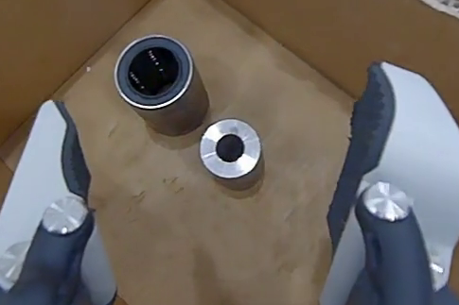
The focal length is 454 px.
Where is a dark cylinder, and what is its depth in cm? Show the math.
Location: (155, 74)
Endpoints: (137, 110), (191, 59)
Span in pixels = sqrt((191 - 137)**2 + (110 - 59)**2) = 74 px
True span ~ 4.6 cm
Distance = focal length * true span / span in pixels = 454 * 4.6 / 74 = 28.2 cm
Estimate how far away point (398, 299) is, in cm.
6.8
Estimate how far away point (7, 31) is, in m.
0.288
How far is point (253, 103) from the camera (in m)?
0.340
